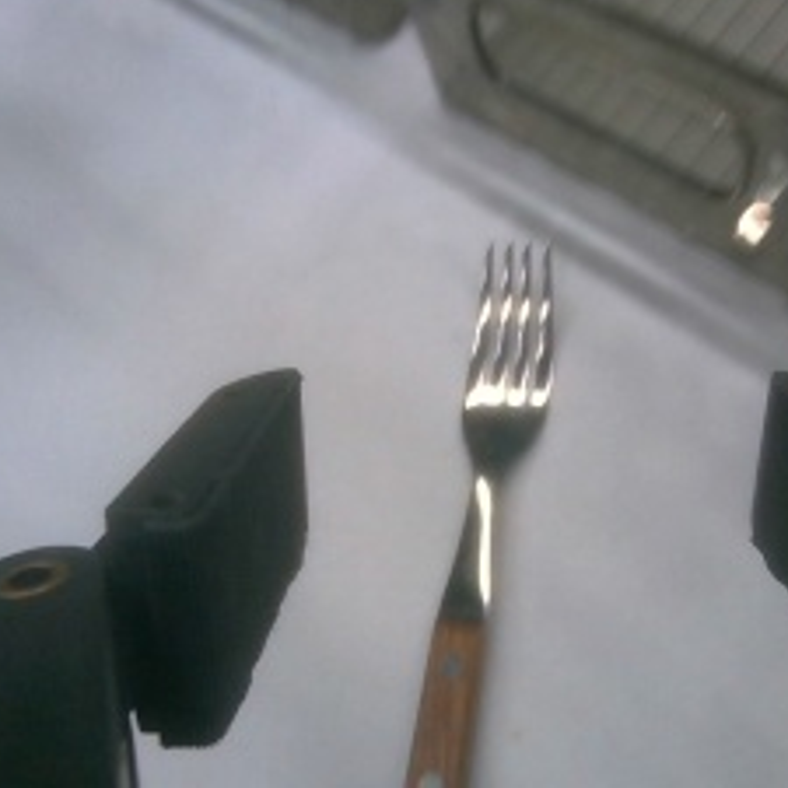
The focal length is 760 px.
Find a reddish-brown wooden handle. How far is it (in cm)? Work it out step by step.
Position in the image: (453, 663)
Edge pixels: (422, 700), (477, 708)
Span in pixels = √((477 − 422)² + (708 − 700)²) = 56 px
Real span ≈ 1.4 cm
Depth = focal length × real span ÷ span in pixels = 760 × 1.4 ÷ 56 = 19.0 cm
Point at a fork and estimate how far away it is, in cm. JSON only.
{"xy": [509, 365], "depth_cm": 22.3}
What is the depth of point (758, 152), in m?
0.169
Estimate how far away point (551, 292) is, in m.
0.230
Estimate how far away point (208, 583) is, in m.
0.068
